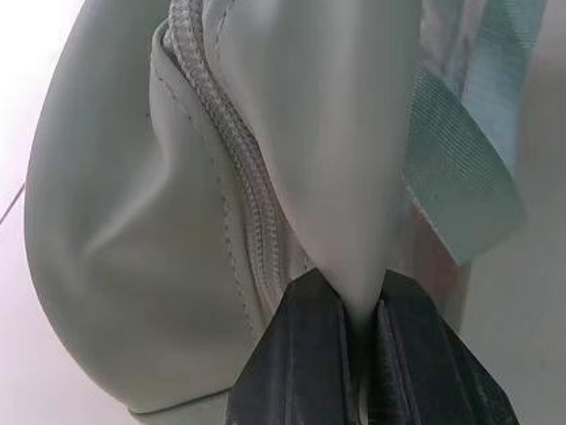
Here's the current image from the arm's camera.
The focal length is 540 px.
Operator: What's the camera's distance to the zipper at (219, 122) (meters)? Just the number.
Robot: 0.093
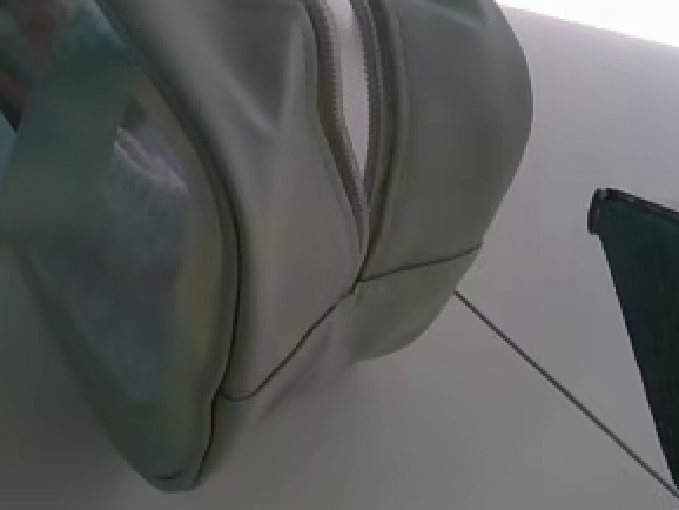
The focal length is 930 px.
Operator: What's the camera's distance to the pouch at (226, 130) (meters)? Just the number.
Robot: 0.154
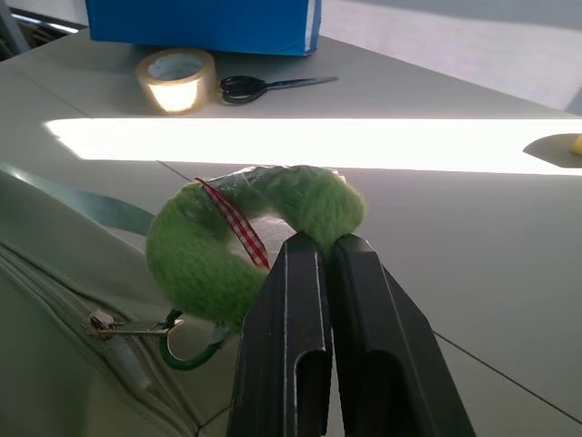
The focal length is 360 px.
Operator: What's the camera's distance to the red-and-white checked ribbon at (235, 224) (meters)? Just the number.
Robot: 0.113
